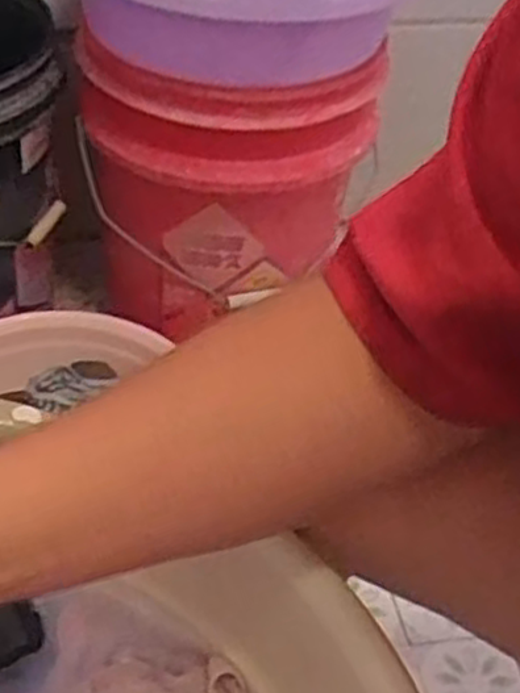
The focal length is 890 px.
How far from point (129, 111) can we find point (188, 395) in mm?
597

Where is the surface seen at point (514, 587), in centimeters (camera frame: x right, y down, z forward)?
(11.6, 11.1, 41.0)

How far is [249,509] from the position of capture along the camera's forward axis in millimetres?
324

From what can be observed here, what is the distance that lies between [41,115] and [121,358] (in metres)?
0.287

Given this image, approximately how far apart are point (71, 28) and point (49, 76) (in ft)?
0.669

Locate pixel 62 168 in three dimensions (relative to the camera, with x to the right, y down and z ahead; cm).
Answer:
(-25.3, -22.4, 114.7)

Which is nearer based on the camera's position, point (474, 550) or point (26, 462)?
point (26, 462)

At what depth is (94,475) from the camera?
297mm

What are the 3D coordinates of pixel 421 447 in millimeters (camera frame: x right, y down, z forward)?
(62, 40, 347)

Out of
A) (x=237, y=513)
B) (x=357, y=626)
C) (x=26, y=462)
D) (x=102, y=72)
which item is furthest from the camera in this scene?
(x=102, y=72)

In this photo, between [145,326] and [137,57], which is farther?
[145,326]

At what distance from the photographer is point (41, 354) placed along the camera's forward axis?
3.303 feet

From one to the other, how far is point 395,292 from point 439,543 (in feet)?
0.452

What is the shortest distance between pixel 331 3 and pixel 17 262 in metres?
0.425

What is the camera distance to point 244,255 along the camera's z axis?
96.0 cm

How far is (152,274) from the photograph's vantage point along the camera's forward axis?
978 mm

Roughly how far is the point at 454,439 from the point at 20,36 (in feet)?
2.902

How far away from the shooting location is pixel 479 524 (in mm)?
390

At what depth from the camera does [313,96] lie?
2.802 ft

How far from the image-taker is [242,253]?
957 mm

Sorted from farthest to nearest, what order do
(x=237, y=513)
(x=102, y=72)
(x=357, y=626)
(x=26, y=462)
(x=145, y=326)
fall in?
(x=145, y=326) → (x=102, y=72) → (x=357, y=626) → (x=237, y=513) → (x=26, y=462)

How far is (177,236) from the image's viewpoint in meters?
0.933

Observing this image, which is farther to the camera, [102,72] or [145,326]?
[145,326]
